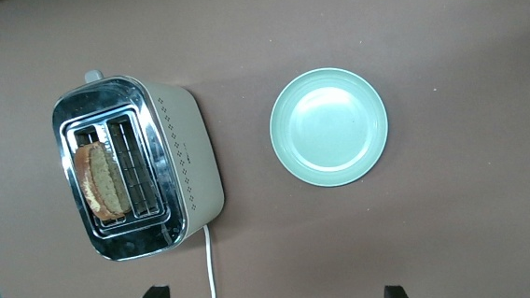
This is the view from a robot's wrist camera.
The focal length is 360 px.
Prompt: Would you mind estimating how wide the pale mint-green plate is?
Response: Roughly 19.7 centimetres.

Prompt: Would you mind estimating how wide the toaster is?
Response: Roughly 21.9 centimetres.

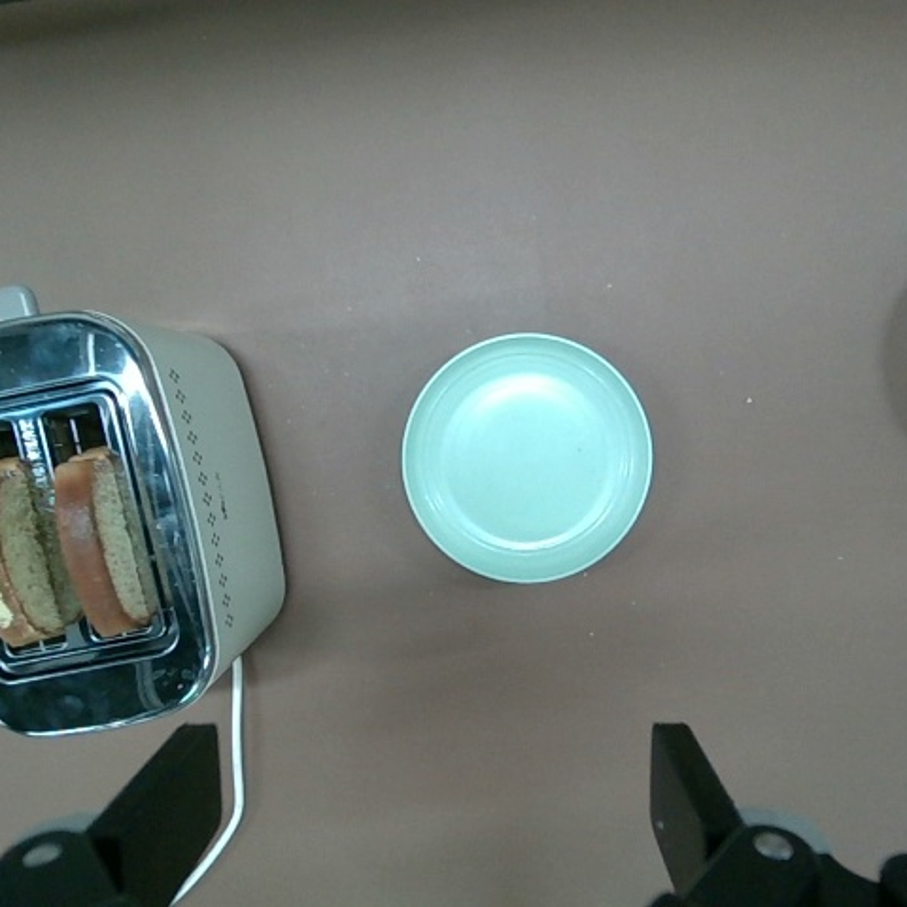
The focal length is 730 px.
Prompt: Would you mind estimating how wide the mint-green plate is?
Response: Roughly 19.7 centimetres.

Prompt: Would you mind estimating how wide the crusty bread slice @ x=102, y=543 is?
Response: Roughly 4.3 centimetres.

